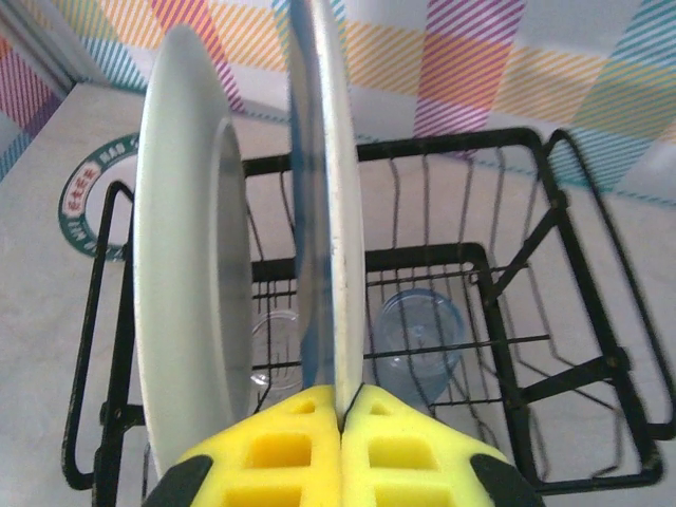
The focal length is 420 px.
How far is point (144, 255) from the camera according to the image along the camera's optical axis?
0.100 meters

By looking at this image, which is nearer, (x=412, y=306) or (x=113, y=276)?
(x=412, y=306)

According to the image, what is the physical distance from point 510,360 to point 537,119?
27.9 centimetres

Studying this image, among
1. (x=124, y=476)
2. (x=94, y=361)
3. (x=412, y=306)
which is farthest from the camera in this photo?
(x=94, y=361)

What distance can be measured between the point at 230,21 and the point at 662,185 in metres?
0.560

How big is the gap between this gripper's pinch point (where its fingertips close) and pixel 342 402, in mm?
17

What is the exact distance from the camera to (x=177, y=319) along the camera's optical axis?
0.107 metres

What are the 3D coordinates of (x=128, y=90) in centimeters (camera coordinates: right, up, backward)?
(-34.7, 27.9, -69.8)

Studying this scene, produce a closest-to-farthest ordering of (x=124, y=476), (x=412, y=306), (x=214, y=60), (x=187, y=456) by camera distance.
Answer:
(x=187, y=456) → (x=412, y=306) → (x=124, y=476) → (x=214, y=60)

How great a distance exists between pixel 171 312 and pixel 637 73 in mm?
477

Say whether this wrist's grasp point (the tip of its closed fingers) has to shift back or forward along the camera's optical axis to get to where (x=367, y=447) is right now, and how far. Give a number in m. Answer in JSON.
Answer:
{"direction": "back", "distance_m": 0.026}

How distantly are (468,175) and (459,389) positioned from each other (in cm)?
26.9

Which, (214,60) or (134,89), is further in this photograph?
(134,89)

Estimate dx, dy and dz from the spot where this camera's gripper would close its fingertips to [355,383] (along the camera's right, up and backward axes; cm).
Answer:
(0.3, 1.0, 1.3)

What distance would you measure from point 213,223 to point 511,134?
0.223 meters

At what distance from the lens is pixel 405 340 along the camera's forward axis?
11.72 inches

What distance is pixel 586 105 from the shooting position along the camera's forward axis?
439 mm

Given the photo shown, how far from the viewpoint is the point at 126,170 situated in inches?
23.34

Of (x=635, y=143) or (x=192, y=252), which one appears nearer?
(x=192, y=252)

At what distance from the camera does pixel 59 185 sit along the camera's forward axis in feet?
1.976

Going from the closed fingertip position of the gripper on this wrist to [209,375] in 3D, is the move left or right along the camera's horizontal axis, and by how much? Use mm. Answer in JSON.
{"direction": "left", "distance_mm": 36}

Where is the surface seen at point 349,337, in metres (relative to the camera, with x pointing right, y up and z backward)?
(0.003, -0.014, -0.073)

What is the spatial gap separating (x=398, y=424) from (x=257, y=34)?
21.12 inches

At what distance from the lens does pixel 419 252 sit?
17.07 inches

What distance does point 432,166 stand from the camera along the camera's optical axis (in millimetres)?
555

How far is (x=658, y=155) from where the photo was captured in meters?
0.463

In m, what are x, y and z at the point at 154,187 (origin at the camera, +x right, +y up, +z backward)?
(-0.045, 0.017, -0.105)
